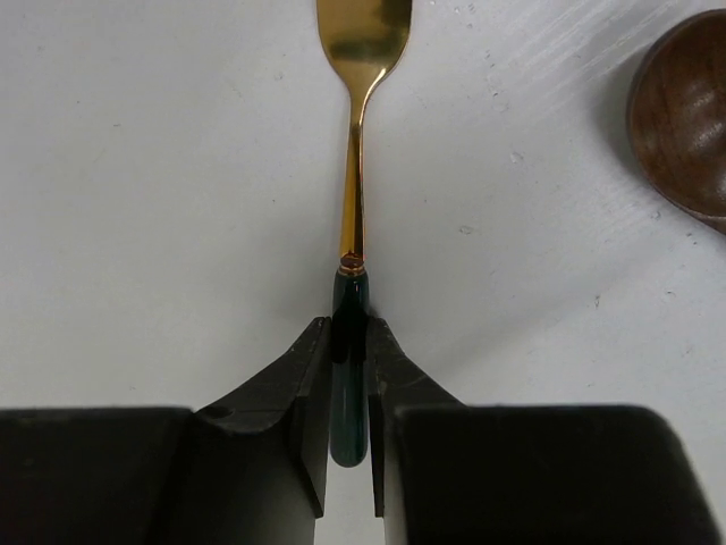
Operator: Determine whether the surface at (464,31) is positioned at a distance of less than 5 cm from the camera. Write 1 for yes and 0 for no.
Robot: 0
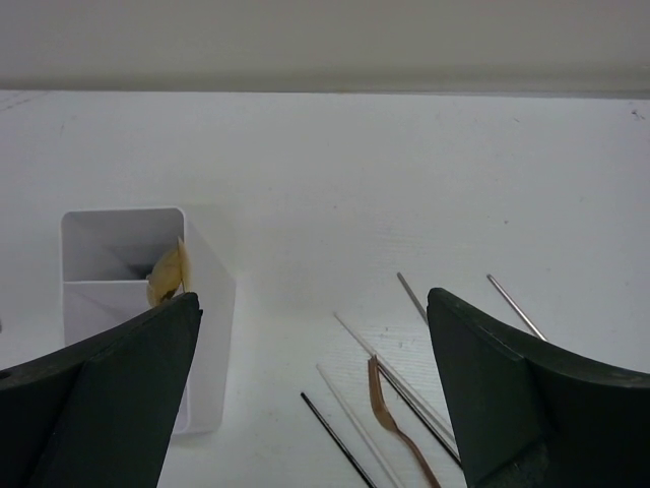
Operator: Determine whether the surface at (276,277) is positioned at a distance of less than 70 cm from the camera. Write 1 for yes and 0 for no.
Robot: 1
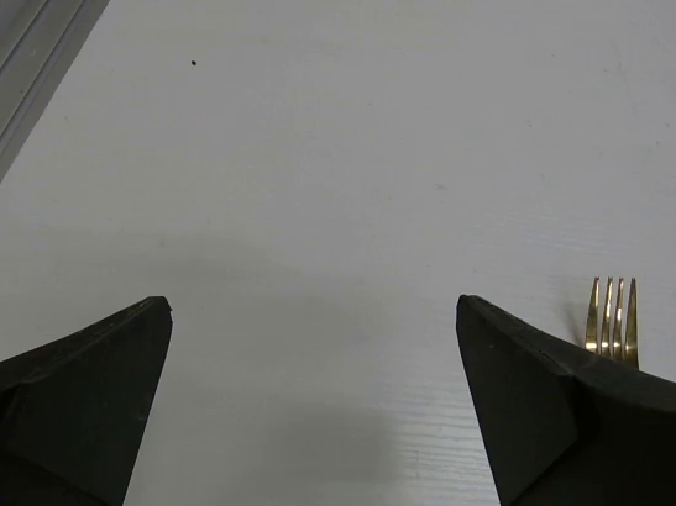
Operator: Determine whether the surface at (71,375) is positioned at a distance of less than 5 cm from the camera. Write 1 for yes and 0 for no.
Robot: 0
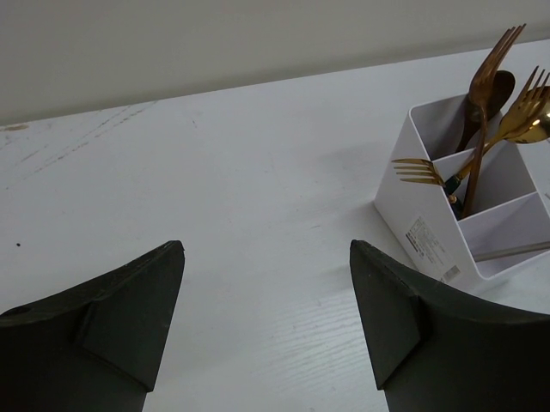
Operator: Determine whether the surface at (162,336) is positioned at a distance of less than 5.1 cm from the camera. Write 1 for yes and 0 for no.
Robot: 0
